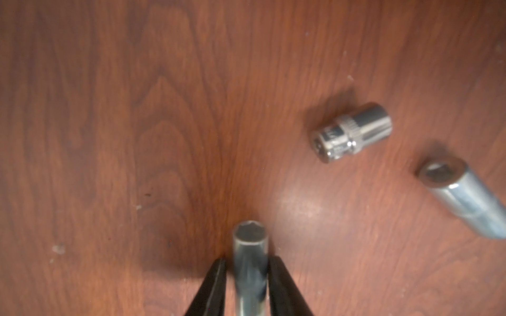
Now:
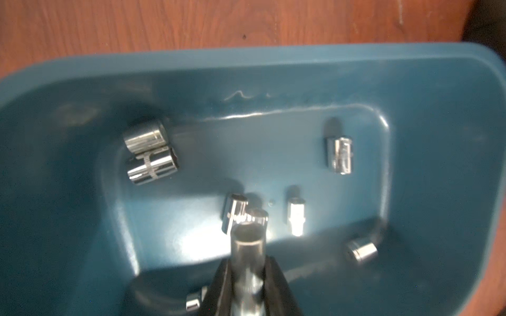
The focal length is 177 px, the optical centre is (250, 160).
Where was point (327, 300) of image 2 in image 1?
out of view
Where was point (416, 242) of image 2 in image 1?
out of view
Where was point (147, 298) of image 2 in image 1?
out of view
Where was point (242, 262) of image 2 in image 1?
moved
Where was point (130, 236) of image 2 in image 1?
out of view
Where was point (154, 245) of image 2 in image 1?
out of view
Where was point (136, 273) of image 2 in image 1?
out of view
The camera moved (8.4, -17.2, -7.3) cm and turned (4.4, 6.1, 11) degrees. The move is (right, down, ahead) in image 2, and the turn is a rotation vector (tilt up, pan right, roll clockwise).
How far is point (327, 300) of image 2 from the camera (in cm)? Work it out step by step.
Match in image 1: out of view, so can't triangulate
Estimated depth ≈ 13.9 cm
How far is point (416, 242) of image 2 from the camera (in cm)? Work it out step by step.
Match in image 1: out of view, so can't triangulate
Estimated depth ≈ 14.3 cm
